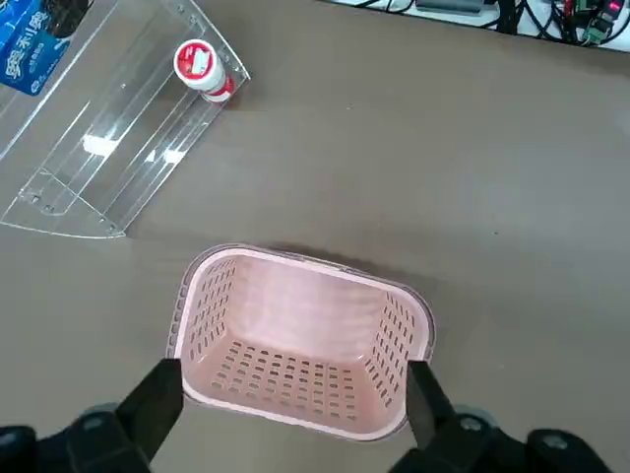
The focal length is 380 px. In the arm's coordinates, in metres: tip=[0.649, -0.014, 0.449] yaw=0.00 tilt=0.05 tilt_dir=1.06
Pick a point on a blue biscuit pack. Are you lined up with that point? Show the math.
Blue biscuit pack: at (37, 29)
Going straight down, the gripper lands at: (307, 265)
Gap right in the image ~ -0.239 m
Gap up in the image ~ 0.225 m
Image right, in the arm's axes = (cos(yaw), sin(yaw)) = (cos(0.00), sin(0.00)) = (1.000, 0.000)
Image up, in the arm's axes = (-sin(yaw), cos(yaw)) = (0.000, 1.000)
Move = gap right * image right + gap up * image up = -0.239 * (1.000, 0.000) + 0.225 * (0.000, 1.000) = (-0.239, 0.225) m
Target = tip + move = (0.649, -0.014) + (-0.239, 0.225) = (0.410, 0.211) m
Distance to move = sqrt((-0.239)**2 + 0.225**2) = 0.328 m
Lined up (within 0.02 m)? 0.328 >= 0.02, so no
